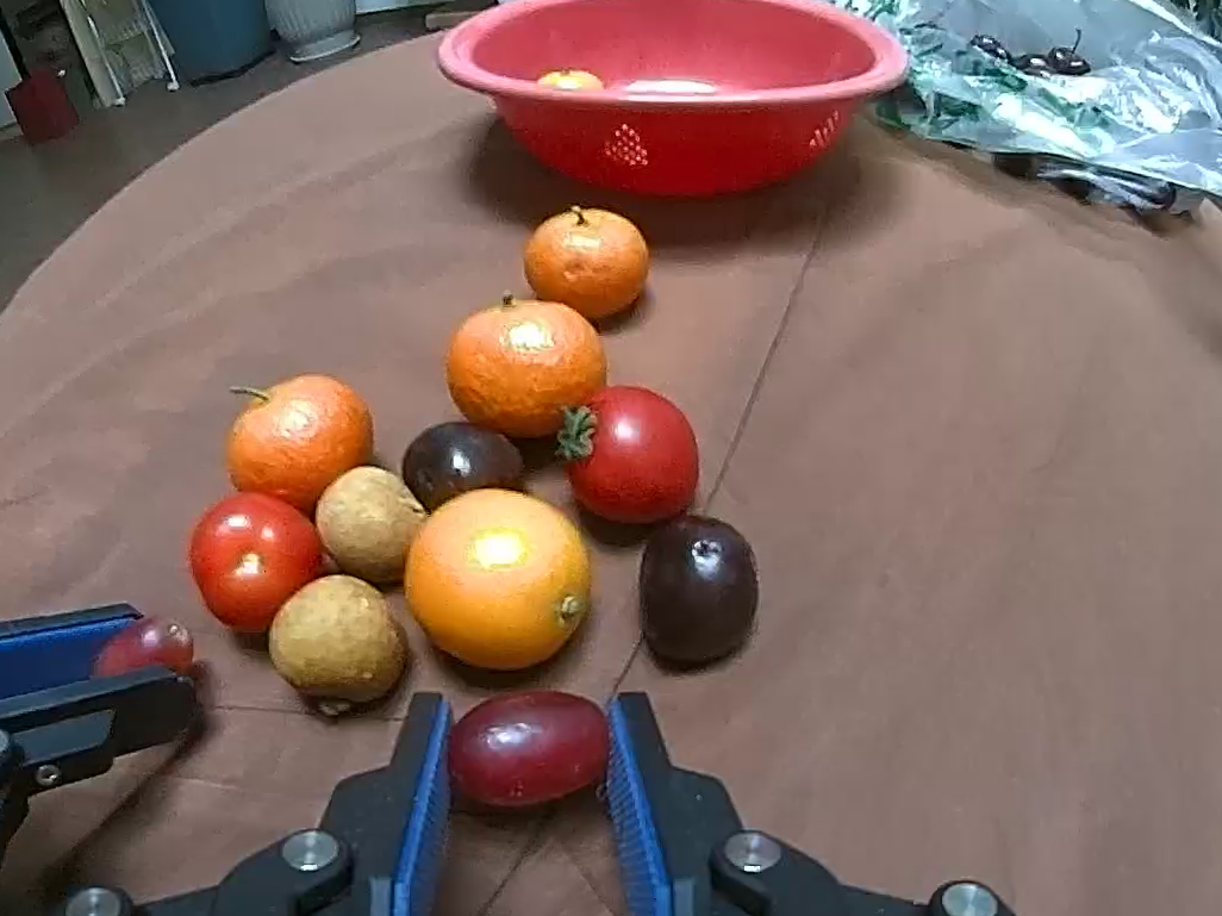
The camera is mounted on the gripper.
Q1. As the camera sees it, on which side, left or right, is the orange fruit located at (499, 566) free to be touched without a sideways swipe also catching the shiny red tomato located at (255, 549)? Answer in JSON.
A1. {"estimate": "right"}

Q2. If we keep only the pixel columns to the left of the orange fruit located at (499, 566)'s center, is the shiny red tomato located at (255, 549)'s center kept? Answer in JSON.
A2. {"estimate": "yes"}

